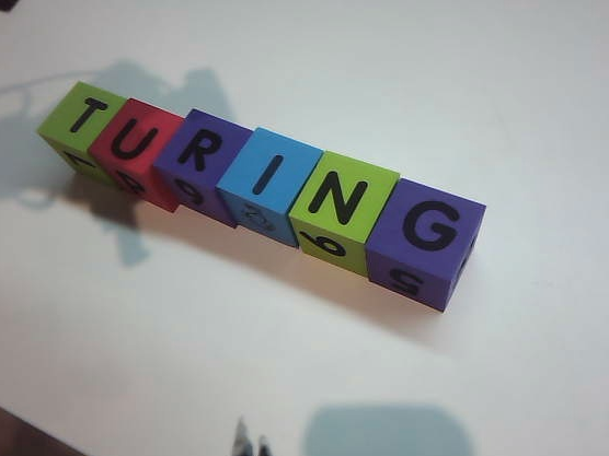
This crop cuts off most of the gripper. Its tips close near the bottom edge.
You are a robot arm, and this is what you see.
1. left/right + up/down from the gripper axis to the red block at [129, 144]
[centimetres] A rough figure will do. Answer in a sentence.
Move the gripper 11 centimetres to the left and 3 centimetres down.
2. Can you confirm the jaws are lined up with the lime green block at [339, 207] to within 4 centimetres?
no
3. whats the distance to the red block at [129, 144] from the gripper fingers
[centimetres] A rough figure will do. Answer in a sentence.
The straight-line distance between the gripper tips and the red block at [129, 144] is 29 centimetres.
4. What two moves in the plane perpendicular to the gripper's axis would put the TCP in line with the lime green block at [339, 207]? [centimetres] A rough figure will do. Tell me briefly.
You'd move 3 centimetres to the right and 4 centimetres down.
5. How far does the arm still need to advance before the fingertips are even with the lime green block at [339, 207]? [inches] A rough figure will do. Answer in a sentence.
The axial distance from the jaws to the lime green block at [339, 207] is 8 inches.
